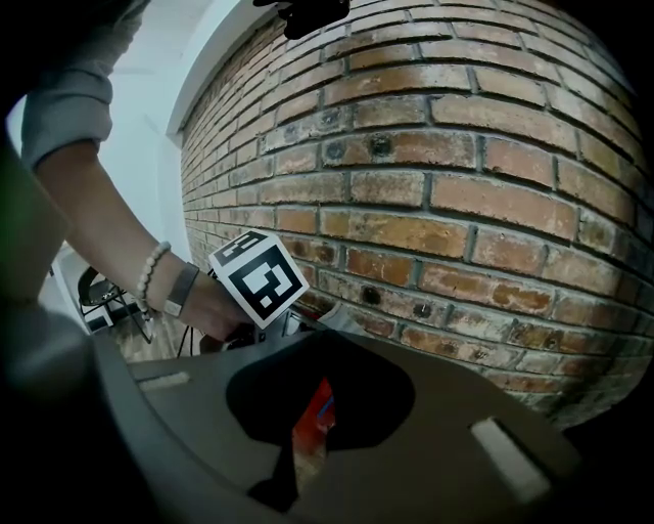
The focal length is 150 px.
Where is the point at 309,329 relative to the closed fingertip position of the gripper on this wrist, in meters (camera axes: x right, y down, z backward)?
(-0.016, 0.039, -0.078)

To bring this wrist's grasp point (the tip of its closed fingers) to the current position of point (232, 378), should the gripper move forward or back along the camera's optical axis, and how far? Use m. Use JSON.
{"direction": "back", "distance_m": 0.064}

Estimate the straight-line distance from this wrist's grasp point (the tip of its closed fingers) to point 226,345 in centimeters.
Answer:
11.7

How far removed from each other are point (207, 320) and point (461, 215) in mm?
315

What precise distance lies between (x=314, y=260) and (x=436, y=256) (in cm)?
21.9

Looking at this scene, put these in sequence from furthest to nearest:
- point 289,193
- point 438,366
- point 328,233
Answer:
1. point 289,193
2. point 328,233
3. point 438,366

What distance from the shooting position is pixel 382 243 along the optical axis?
0.748 ft

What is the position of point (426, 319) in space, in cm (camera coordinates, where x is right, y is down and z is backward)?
(16.3, 10.4, -21.6)

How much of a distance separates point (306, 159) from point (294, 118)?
103mm

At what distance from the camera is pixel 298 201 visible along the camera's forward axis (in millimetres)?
294

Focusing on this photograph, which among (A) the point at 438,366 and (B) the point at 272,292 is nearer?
(A) the point at 438,366

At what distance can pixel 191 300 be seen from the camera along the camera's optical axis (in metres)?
0.113

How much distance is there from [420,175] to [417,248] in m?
0.101

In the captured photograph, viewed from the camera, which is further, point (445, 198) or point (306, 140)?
point (306, 140)

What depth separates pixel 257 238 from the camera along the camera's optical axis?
5.70 inches

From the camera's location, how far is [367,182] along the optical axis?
0.216 meters

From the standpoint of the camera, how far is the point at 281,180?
12.07 inches

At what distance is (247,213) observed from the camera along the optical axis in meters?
0.406

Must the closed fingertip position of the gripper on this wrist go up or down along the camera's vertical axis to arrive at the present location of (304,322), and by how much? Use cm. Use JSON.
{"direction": "down", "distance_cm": 2.8}

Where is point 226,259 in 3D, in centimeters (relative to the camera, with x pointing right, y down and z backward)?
(-9.1, 0.3, -12.4)

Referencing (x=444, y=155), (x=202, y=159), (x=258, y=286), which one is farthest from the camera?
(x=202, y=159)

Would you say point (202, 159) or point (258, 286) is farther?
point (202, 159)

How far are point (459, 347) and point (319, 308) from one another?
288mm

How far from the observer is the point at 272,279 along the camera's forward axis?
5.31 inches

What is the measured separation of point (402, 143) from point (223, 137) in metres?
0.598

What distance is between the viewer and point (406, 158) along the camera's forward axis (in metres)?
0.177

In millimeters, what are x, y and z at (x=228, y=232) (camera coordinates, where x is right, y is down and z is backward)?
(-366, -88, -512)
